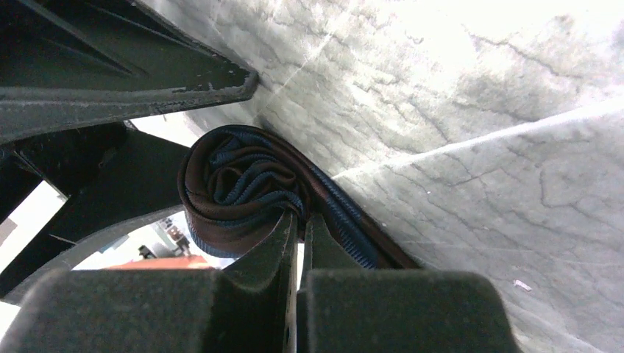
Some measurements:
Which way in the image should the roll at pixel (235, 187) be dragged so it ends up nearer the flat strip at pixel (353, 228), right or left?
right
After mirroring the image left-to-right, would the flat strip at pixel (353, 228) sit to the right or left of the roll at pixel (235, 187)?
left
